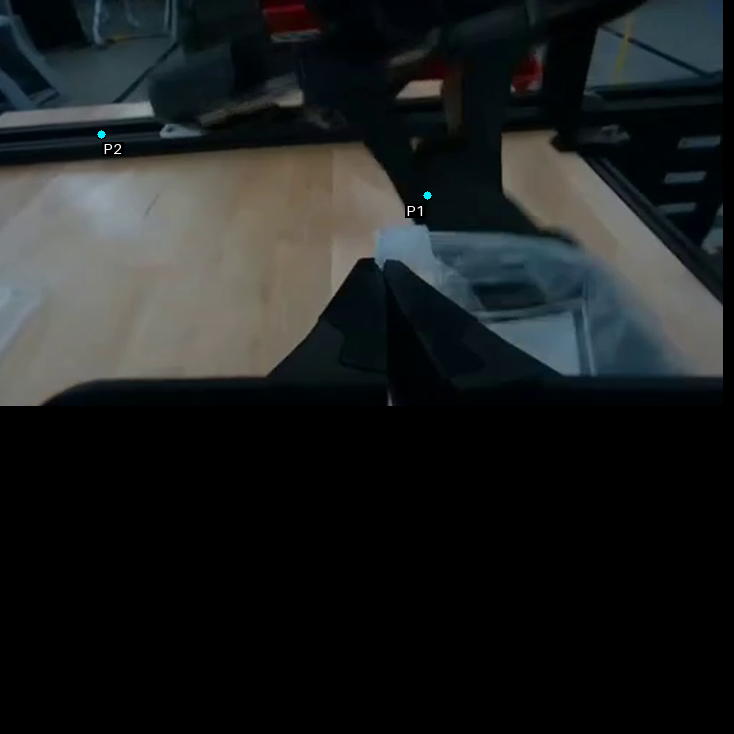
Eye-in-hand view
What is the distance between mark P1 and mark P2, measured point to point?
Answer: 0.506 meters
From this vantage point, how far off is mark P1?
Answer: 0.166 meters
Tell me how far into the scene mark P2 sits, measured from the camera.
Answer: 0.540 meters
